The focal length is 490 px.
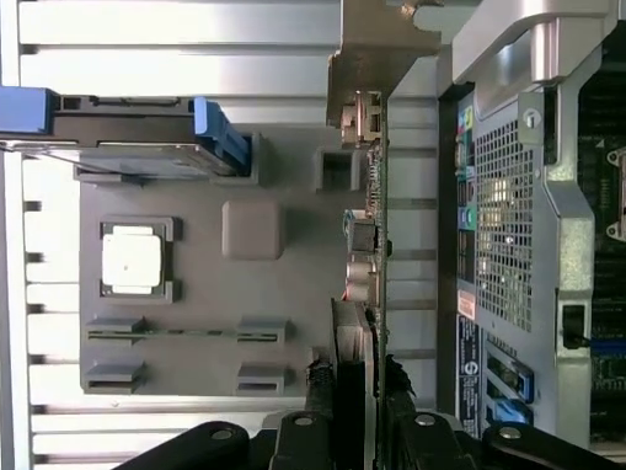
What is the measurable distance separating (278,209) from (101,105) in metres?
0.093

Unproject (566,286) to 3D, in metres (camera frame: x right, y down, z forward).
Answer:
(0.113, 0.023, 0.209)

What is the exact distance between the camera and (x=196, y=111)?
0.214m

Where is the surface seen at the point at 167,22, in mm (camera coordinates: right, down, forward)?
(-112, -164, 378)

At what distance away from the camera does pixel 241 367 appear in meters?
0.374

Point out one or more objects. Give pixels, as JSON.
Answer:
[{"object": "gpu", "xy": [369, 182]}]

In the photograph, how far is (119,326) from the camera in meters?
0.353

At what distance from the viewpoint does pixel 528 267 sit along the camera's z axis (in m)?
0.240

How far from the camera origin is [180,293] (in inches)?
14.80

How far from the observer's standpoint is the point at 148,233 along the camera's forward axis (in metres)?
0.361

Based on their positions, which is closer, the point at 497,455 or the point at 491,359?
the point at 497,455

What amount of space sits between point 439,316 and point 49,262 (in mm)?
305

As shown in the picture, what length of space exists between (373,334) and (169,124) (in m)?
0.139

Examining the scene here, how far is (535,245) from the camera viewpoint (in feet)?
0.760

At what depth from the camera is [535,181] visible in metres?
0.231

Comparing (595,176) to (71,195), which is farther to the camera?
(71,195)

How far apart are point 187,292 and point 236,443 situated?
11.45 inches

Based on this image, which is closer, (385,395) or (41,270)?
(385,395)
